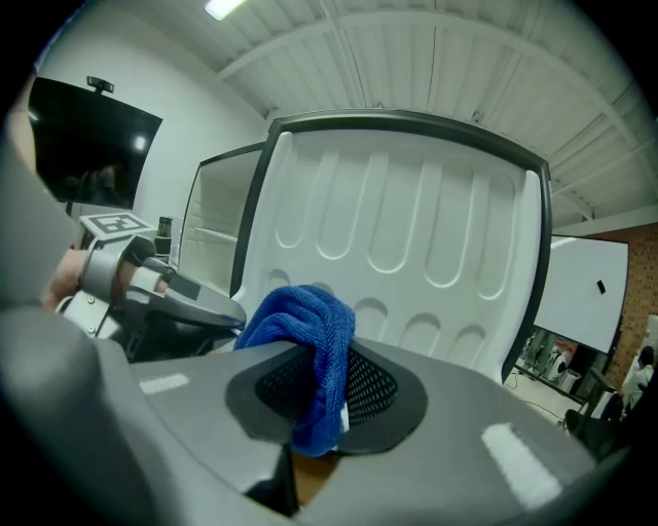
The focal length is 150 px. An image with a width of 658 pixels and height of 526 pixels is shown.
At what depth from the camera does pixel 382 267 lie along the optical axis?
15.7 cm

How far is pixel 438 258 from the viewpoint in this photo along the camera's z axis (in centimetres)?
14.0

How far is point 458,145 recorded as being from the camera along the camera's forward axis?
125 millimetres

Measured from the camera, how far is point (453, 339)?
0.133 metres

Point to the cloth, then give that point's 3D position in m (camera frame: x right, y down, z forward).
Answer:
(304, 329), at (-0.016, 0.042, 0.088)

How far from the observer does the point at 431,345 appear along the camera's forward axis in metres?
0.141

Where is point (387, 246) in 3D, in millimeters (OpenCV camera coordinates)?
(58, -14, 156)

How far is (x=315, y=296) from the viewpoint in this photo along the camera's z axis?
0.101 m

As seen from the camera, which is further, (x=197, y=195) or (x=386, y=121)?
(x=197, y=195)

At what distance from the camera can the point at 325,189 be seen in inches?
6.88

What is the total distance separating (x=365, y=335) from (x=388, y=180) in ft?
0.570

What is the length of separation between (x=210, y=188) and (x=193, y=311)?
532 mm

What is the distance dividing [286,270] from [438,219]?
0.183 m

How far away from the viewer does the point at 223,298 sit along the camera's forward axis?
12.1 centimetres

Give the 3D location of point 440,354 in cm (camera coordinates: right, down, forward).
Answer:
(12.2, 10.7, 13.7)

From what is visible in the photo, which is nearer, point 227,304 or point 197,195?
point 227,304

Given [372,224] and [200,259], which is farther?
[200,259]

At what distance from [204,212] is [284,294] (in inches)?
21.54
